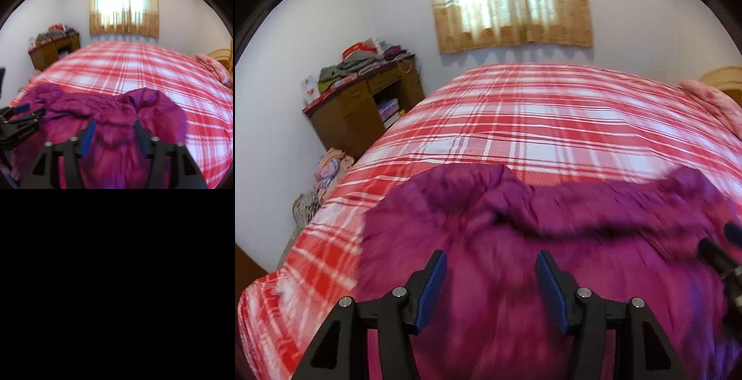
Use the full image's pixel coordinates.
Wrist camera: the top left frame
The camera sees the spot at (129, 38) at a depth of 168 cm.
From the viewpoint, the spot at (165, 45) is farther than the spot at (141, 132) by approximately 143 cm.
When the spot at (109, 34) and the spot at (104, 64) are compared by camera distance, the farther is the spot at (109, 34).
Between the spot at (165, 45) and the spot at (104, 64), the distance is 197 cm.
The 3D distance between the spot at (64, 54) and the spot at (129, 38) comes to 154 cm.
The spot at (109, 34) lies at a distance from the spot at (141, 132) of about 225 cm.
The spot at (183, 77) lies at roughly 33 cm from the camera.
